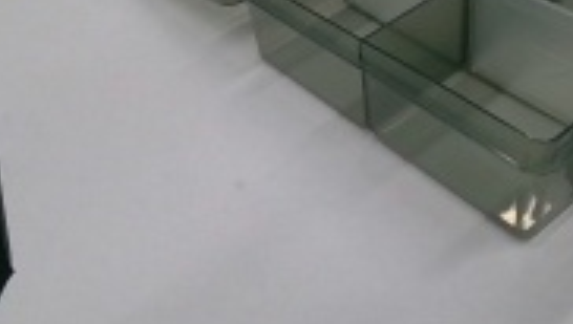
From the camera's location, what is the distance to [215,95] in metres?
0.26

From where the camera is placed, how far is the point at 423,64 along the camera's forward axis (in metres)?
0.23

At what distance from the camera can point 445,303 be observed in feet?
0.60

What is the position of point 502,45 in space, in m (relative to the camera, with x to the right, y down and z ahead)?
(0.071, -0.038, 0.223)

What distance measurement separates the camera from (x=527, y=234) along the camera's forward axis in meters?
0.19

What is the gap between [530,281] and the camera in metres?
0.18

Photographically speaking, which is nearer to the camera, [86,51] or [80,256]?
[80,256]

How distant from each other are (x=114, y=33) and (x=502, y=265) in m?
0.19

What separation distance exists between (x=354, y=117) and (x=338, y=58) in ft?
0.10

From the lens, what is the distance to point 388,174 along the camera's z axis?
0.713ft

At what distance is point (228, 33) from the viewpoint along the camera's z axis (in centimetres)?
28.2

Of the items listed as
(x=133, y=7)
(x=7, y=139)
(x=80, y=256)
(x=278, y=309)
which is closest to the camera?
(x=278, y=309)

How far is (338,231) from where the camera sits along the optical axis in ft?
0.67

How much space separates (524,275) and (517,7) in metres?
0.08

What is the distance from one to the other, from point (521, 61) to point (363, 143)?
0.06 meters

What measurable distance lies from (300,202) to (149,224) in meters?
0.05

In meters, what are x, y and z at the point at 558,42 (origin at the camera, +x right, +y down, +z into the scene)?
(0.082, -0.036, 0.204)

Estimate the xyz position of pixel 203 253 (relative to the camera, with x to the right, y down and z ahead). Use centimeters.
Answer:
(-2.5, 2.7, 20.7)

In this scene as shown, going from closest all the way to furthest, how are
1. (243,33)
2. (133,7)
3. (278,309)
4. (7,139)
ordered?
(278,309) < (7,139) < (243,33) < (133,7)

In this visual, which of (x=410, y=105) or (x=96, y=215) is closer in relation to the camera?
(x=410, y=105)

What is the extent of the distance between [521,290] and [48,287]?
0.445ft

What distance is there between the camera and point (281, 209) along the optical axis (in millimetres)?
214

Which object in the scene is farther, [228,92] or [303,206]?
[228,92]
